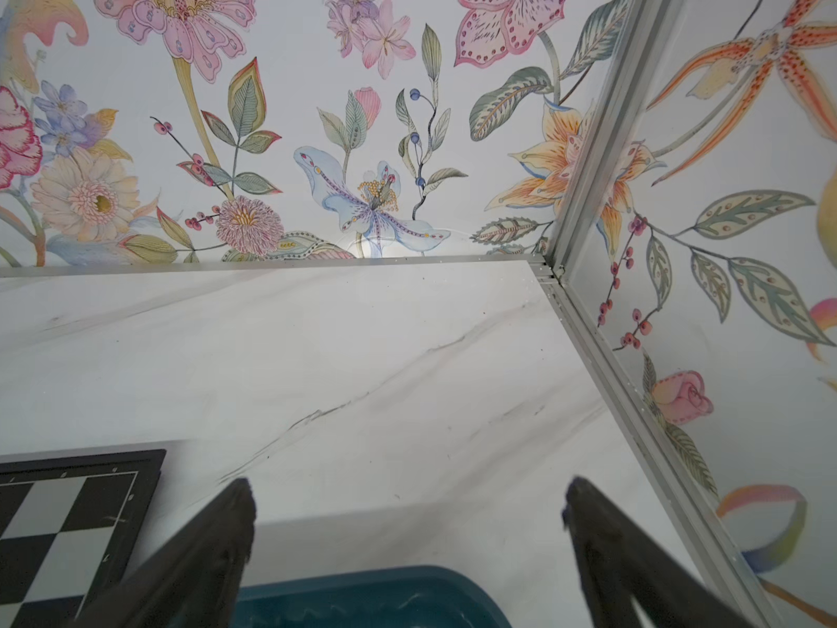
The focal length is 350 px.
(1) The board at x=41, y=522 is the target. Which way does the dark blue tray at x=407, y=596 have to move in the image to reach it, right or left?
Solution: Left.
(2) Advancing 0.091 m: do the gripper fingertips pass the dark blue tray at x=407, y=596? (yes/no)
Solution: Yes.
